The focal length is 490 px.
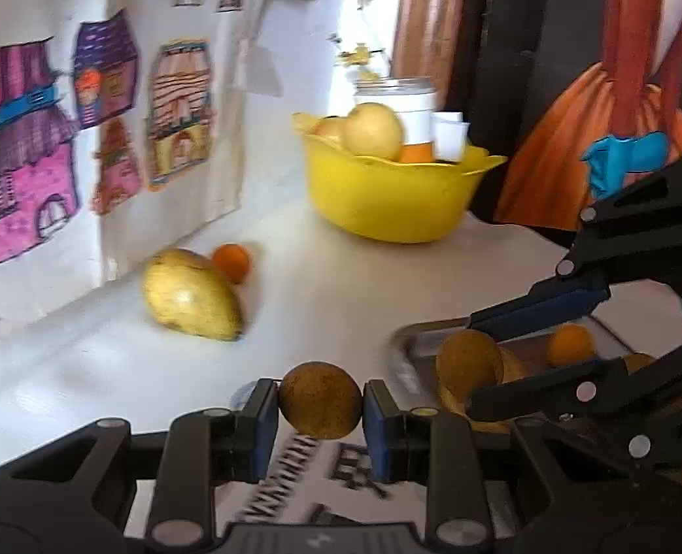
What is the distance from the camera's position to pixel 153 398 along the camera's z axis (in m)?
0.252

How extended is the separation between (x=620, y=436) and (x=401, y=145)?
12.82 inches

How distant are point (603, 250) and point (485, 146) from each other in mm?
672

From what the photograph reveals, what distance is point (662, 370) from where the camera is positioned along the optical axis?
0.409 feet

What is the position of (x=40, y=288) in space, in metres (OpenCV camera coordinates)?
(-0.166, 0.007, 0.232)

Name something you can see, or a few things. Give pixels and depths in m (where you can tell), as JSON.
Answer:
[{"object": "metal tray", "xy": [410, 345], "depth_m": 0.324}, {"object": "small round brown fruit", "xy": [320, 400], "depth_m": 0.153}, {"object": "yellow mango", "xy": [193, 293], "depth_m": 0.289}, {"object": "small orange", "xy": [231, 262]}, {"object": "yellow bowl", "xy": [393, 200], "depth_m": 0.432}, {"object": "white table", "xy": [316, 279], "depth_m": 0.400}]

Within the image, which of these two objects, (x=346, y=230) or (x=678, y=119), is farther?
(x=678, y=119)

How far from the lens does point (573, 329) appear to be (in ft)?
1.072

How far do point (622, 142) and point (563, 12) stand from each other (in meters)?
0.294

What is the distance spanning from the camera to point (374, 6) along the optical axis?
524 mm

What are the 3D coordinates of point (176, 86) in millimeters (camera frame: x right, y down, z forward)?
(-114, -134, 307)

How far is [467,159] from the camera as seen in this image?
51.5 centimetres

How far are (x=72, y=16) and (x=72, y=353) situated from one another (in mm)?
198

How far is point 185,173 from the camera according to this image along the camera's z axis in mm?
342

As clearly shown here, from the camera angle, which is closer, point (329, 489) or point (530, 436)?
point (530, 436)

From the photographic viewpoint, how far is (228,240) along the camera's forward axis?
44.0 centimetres

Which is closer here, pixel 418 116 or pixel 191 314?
pixel 191 314

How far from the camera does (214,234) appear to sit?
16.58 inches
